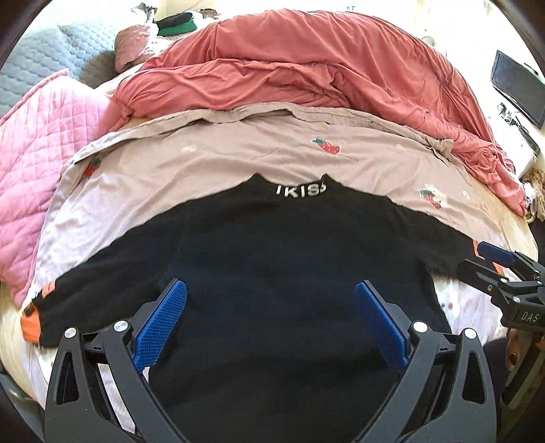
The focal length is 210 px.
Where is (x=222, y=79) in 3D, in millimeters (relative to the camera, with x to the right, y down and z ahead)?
(-129, -388, 456)

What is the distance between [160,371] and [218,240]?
0.193 m

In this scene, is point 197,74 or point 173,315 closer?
point 173,315

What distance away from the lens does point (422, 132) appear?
54.5 centimetres

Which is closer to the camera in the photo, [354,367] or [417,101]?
[354,367]

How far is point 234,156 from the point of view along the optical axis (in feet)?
1.275

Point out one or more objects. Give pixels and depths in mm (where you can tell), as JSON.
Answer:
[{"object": "beige strawberry-print sheet", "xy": [238, 153], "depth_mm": 409}, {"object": "rumpled coral duvet", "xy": [307, 72], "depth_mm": 483}, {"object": "white IKISS lettering", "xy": [300, 190], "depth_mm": 354}, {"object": "pink quilted pillow", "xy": [37, 143]}]

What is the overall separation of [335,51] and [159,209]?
25.41 inches

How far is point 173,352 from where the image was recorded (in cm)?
18.4

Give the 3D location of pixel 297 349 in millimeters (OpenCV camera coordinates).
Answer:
(30, 139, 201)

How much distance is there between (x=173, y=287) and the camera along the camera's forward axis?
9.8cm

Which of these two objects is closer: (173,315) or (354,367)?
(173,315)

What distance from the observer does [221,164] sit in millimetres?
378

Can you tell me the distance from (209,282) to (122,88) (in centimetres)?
70.1

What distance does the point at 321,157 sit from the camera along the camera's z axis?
16.84 inches

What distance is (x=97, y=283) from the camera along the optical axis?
217 mm

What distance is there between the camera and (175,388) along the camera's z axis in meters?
0.156

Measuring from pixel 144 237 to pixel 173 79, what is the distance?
463 mm
